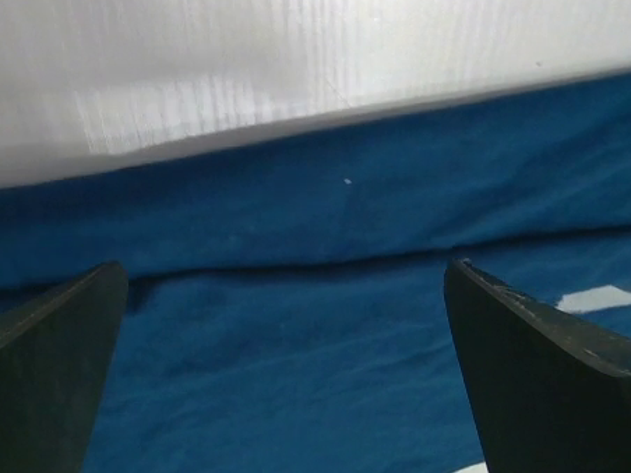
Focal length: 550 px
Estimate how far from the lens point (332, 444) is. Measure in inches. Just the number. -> 11.6
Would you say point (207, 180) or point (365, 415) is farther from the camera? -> point (365, 415)
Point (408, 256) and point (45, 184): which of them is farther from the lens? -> point (408, 256)
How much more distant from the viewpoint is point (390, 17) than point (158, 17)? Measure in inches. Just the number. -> 0.9
